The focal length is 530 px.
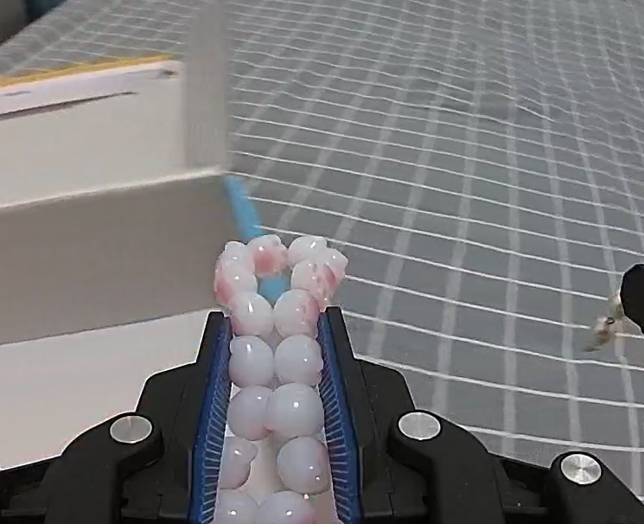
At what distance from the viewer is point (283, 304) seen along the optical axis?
121 mm

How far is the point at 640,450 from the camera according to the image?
0.313 meters

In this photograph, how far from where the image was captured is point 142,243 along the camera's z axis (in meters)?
0.318

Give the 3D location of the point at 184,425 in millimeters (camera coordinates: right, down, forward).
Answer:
(-22, 27, 81)

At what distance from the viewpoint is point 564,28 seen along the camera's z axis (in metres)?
0.877

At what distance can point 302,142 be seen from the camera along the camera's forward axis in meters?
0.564

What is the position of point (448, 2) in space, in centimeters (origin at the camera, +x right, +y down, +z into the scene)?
(25.1, -48.6, 91.0)

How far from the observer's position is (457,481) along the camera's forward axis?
0.068 metres

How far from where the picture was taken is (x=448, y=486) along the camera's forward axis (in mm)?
67

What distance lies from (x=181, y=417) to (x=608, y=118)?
781 mm

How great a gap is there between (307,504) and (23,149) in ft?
1.587

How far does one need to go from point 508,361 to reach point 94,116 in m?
0.433

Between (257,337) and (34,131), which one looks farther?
(34,131)

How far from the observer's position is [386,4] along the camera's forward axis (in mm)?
887

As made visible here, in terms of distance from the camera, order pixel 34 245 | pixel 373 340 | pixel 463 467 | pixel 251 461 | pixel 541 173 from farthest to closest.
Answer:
1. pixel 541 173
2. pixel 373 340
3. pixel 34 245
4. pixel 251 461
5. pixel 463 467

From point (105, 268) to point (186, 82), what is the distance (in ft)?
0.776

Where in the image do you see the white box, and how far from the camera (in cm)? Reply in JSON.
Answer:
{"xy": [0, 242], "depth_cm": 27.7}

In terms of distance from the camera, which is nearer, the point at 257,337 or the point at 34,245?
the point at 257,337
